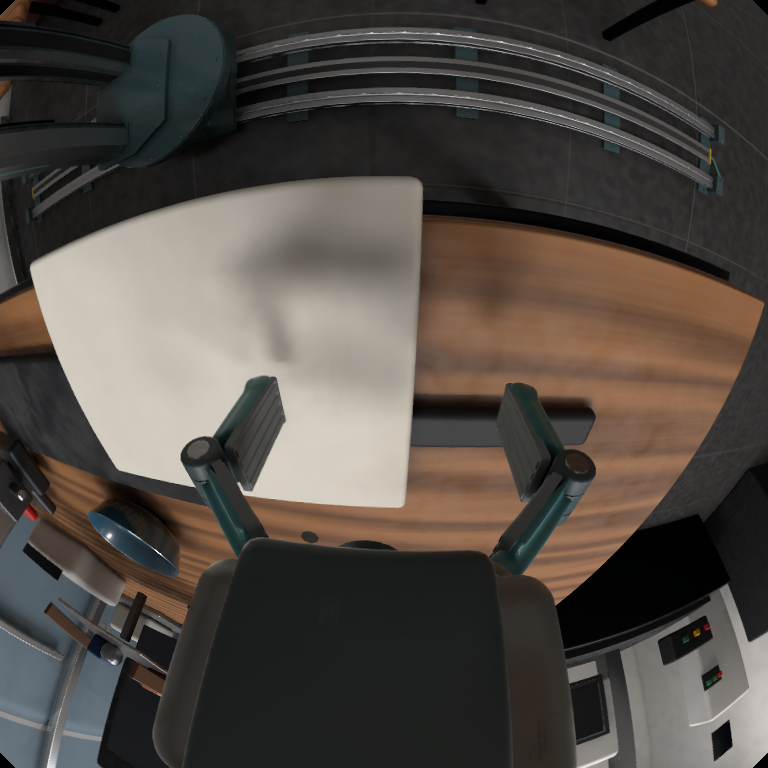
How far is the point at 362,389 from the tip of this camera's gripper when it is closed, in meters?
0.033

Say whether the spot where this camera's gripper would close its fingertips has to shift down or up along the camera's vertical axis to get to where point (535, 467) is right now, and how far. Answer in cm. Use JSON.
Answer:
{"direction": "down", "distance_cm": 1.9}

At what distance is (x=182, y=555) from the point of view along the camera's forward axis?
40.1 cm

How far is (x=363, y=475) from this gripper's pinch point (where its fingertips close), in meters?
0.086

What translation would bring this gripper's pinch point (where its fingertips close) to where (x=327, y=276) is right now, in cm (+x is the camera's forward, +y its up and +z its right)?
(-0.3, 5.5, -2.7)

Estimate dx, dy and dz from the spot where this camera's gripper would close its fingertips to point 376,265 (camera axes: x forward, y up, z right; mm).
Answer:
(-6, 58, -6)

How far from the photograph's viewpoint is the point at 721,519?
1.506 m

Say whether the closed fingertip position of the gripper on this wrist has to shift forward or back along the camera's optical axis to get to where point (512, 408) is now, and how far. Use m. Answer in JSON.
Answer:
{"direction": "back", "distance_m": 0.019}

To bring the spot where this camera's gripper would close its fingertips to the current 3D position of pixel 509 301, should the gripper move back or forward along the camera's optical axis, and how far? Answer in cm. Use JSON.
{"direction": "forward", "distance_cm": 2.2}

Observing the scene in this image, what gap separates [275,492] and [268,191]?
197mm

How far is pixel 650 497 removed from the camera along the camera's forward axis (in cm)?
25.4

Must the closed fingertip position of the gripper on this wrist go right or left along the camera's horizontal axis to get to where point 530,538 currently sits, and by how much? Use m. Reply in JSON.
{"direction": "right", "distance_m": 0.035}

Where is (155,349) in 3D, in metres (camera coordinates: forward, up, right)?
(0.156, 0.020, -0.135)

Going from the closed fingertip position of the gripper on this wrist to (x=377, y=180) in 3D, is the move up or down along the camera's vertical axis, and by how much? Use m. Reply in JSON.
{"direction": "up", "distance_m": 0.089}

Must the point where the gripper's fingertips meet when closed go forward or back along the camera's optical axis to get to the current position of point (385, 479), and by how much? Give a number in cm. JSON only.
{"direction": "forward", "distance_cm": 6.8}

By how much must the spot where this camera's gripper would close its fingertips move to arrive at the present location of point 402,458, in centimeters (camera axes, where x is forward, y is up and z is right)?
(5.7, -3.8, 0.9)

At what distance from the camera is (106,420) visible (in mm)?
193

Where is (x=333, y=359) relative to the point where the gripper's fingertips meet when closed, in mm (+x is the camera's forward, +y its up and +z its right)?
(20, 20, -27)

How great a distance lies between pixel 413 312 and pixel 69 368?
264mm

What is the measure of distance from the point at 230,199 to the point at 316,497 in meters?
0.196
